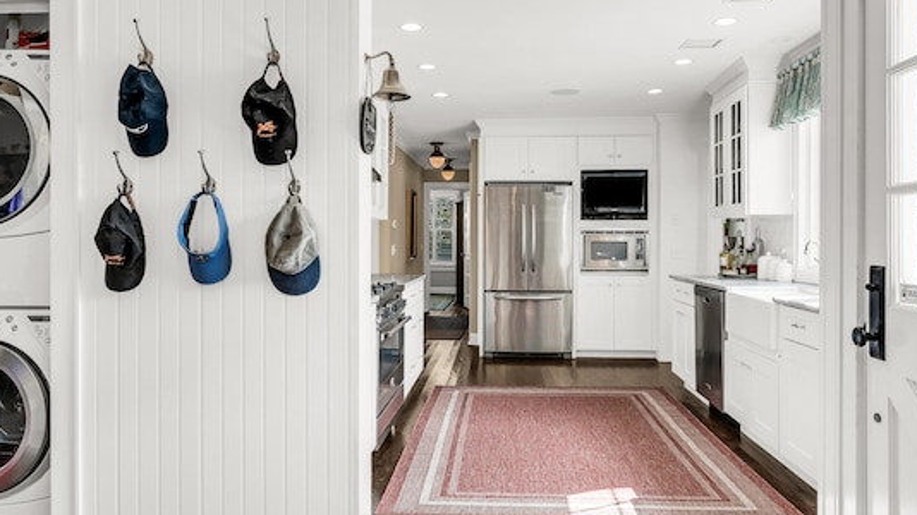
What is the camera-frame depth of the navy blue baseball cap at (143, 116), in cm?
190.3
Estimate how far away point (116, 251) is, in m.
1.942
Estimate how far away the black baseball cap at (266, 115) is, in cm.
189.8
